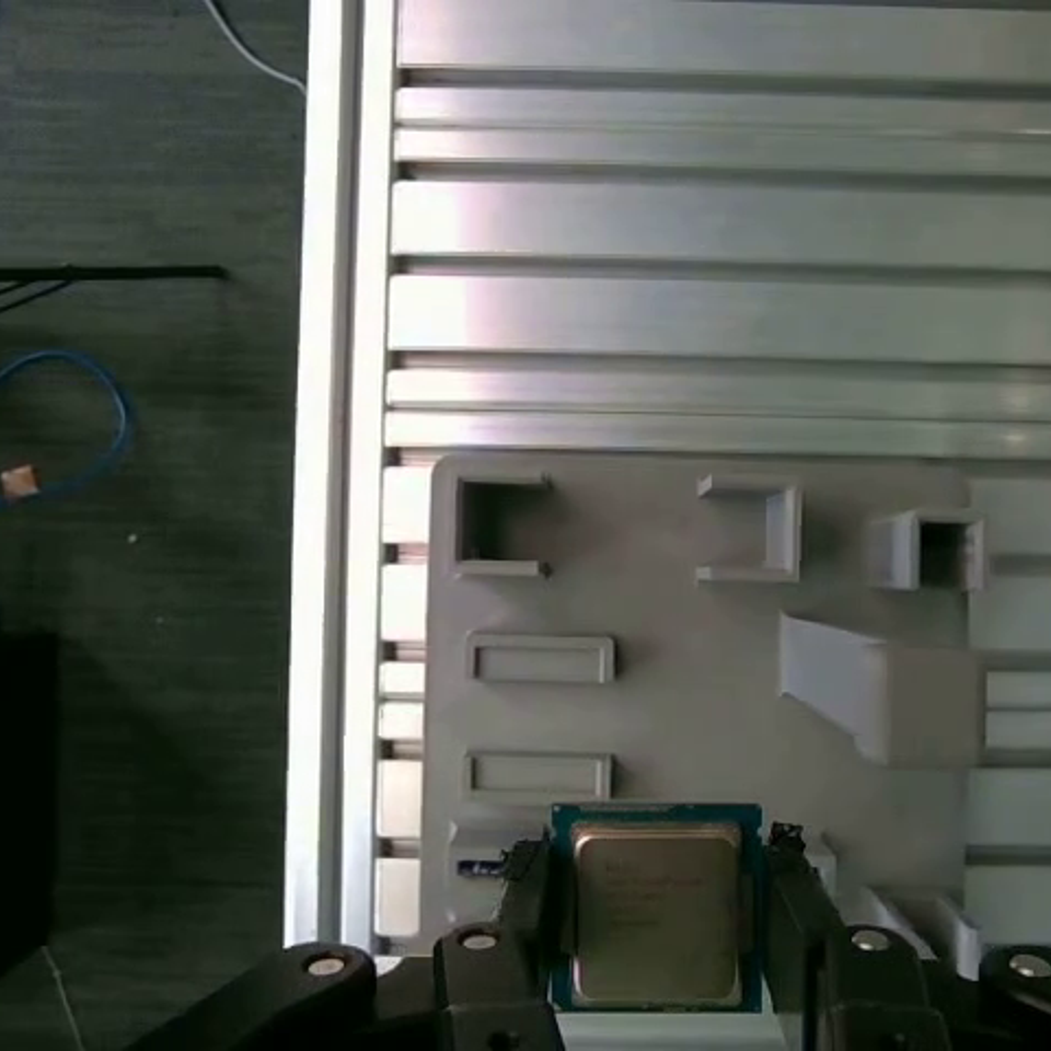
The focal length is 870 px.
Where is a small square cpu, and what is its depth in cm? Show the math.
Pixel: (662, 936)
Edges: (656, 806), (656, 1008)
Apparent span = 1008 − 806 = 202 px
Real span ≈ 3.5 cm
Depth = focal length × real span / apparent span = 870 × 3.5 / 202 = 15.1 cm
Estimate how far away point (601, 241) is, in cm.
36.0
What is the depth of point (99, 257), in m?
1.233
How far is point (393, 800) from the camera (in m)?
0.354
